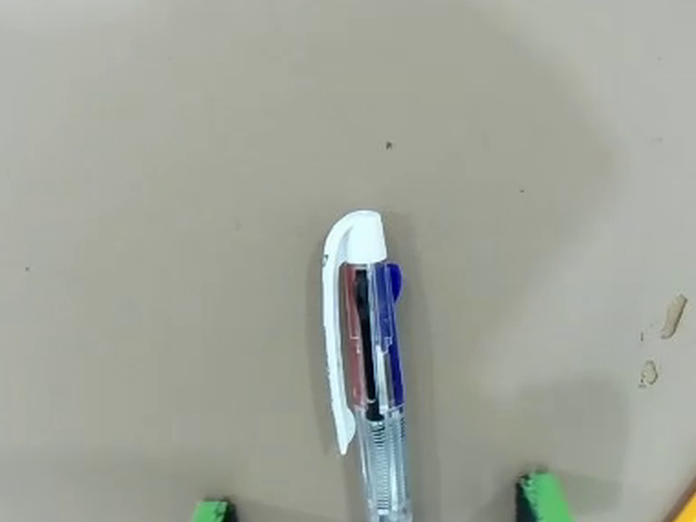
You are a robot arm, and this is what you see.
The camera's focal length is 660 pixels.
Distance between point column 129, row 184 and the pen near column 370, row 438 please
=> 7.0 centimetres
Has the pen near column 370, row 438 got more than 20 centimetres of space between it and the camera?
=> no
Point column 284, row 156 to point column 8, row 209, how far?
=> 5.8 centimetres
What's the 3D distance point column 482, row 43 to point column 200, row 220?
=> 6.2 centimetres
